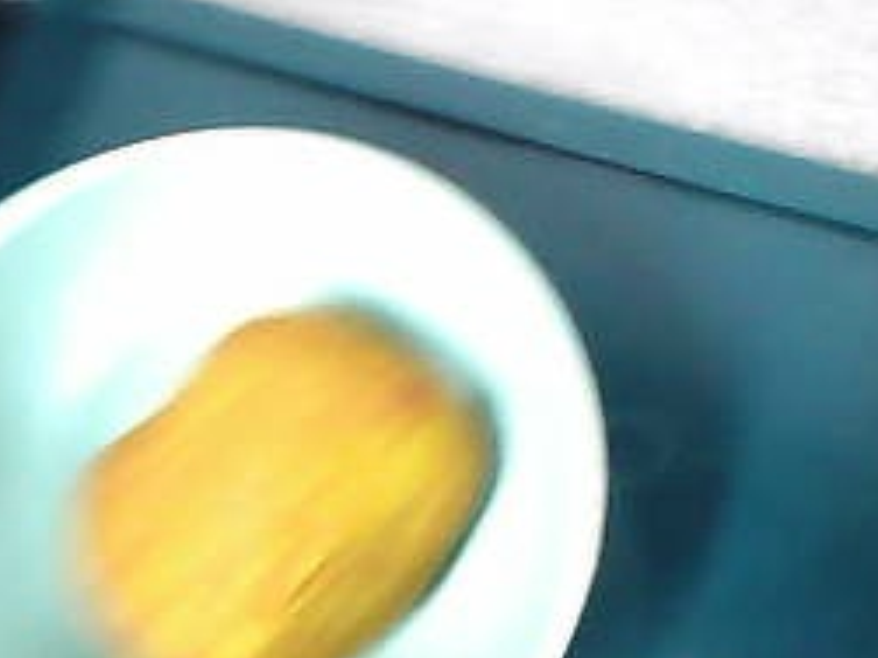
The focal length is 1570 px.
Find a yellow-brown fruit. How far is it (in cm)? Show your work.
Position in the image: (281, 498)
Edges: (170, 400), (386, 629)
Apparent span = sqrt((386 - 170)^2 + (629 - 400)^2) = 315 px
Physical span: about 5.2 cm
Distance from the camera = focal length * physical span / apparent span = 1570 * 5.2 / 315 = 25.9 cm
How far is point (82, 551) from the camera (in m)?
0.26
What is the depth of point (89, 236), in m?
0.27
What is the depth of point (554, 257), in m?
0.30
